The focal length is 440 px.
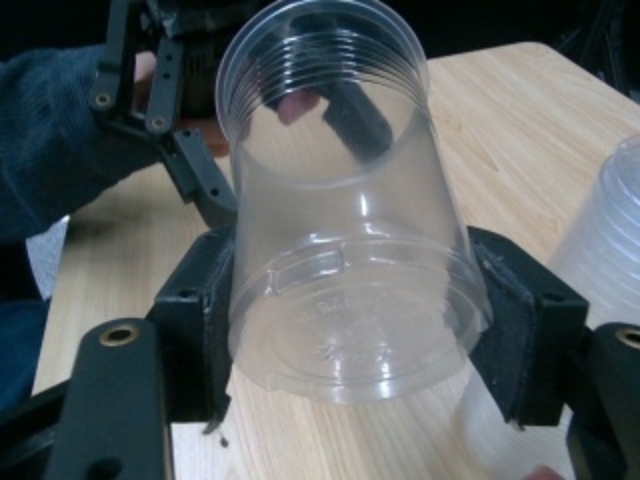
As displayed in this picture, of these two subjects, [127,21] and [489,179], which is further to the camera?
[489,179]

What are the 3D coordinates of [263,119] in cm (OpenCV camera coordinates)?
(-1.2, -2.6, 9.3)

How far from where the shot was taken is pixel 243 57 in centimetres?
10.9

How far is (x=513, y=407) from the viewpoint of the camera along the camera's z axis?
8.0 cm

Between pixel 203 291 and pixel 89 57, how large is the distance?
25.4 centimetres

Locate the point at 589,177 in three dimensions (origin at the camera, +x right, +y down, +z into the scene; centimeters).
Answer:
(24.6, -5.8, 40.4)

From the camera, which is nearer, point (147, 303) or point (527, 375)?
point (527, 375)

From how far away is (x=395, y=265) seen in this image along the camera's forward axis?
70 millimetres

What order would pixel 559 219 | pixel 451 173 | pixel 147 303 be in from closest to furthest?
pixel 147 303 → pixel 559 219 → pixel 451 173

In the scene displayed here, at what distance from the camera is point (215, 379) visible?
0.251ft

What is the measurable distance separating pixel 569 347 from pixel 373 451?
0.205m

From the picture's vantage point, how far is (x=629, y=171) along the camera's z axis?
12.9cm

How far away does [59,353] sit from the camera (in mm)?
304

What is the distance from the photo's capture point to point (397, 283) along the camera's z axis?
0.072 metres

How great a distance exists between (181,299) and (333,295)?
0.025 metres

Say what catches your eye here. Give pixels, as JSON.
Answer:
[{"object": "clear cup", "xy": [353, 221]}]

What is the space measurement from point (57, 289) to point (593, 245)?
0.364 m

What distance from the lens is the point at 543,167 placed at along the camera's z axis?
1.362ft
